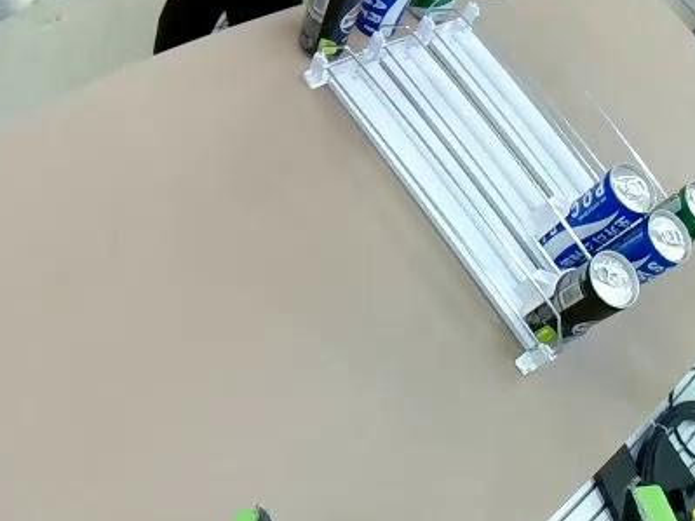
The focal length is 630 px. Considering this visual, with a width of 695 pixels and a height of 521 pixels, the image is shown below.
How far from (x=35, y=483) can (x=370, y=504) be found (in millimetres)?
277

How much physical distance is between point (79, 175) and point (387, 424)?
1.176 ft

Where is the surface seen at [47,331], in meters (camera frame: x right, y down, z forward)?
(-0.251, 0.054, 0.486)

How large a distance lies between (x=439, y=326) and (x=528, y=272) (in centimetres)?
11.4

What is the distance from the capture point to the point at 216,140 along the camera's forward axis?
0.595 m

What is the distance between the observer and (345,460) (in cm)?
50.9

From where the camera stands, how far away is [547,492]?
0.541 m

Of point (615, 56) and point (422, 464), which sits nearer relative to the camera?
point (422, 464)

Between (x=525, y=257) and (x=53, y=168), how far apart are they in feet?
1.543

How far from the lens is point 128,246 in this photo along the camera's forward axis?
0.532 metres

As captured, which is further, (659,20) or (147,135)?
(659,20)

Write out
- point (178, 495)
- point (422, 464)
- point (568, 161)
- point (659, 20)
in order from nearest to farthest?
point (178, 495), point (422, 464), point (568, 161), point (659, 20)

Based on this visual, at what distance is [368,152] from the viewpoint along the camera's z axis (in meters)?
0.634

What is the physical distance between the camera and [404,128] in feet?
2.140

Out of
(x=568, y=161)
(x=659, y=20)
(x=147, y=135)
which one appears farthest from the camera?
(x=659, y=20)

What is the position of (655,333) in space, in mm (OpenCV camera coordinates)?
(347, 78, 649)

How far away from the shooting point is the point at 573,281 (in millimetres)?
514

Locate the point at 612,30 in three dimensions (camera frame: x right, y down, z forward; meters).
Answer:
(0.387, -0.354, 0.849)

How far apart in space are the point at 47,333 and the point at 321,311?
23.9 centimetres

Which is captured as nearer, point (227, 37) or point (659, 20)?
point (227, 37)

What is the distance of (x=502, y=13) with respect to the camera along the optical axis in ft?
2.570

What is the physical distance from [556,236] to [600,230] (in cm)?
6.8

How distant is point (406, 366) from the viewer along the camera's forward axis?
0.556 meters
